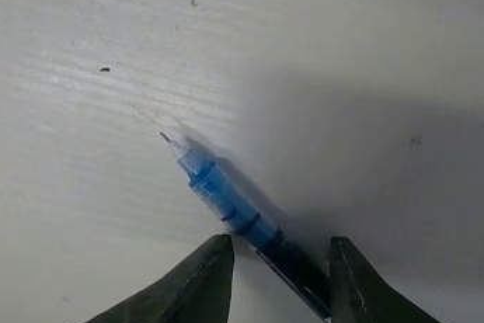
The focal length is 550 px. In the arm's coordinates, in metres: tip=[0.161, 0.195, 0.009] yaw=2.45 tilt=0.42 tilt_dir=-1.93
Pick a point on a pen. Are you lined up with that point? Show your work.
Pen: at (208, 180)
Spot straight below the gripper: (278, 250)
Gap right in the picture ≈ -0.018 m
Gap up in the picture ≈ 0.022 m
Picture right, in the arm's axes = (cos(yaw), sin(yaw)) = (cos(2.45), sin(2.45)) = (-0.770, 0.638)
Picture up, in the arm's axes = (-sin(yaw), cos(yaw)) = (-0.638, -0.770)
Move = gap right × picture right + gap up × picture up = -0.018 × (-0.770, 0.638) + 0.022 × (-0.638, -0.770) = (0.000, -0.028) m
Goal = tip + move = (0.161, 0.195) + (0.000, -0.028) = (0.161, 0.167) m
Distance to move = √(0.000² + (-0.028)²) = 0.028 m
Lined up (within 0.02 m)? 0.028 ≥ 0.02, so no
